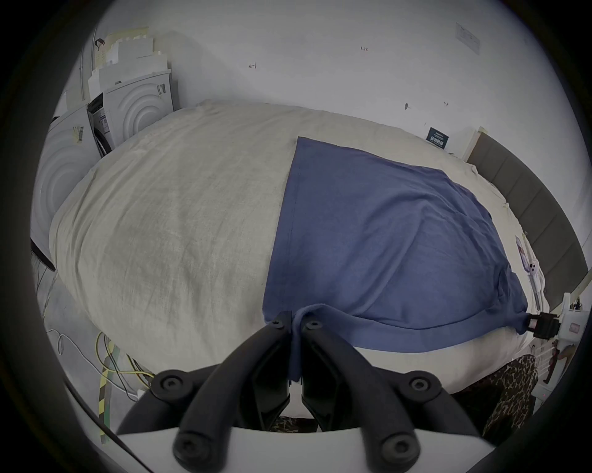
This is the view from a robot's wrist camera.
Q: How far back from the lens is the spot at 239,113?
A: 23.8 in
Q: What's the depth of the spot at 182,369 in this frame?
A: 4.5 in
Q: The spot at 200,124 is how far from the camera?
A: 19.5 in
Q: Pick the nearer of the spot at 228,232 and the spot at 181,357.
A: the spot at 181,357
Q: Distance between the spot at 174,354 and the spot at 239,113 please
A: 32.3 in
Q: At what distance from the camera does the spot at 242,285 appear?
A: 7.0 in
